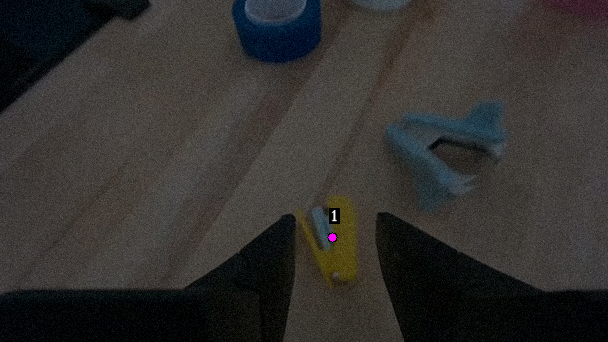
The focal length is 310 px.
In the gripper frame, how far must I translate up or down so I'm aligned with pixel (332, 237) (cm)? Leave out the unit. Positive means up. -1.8
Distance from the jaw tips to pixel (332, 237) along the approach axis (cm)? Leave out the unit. 2.1
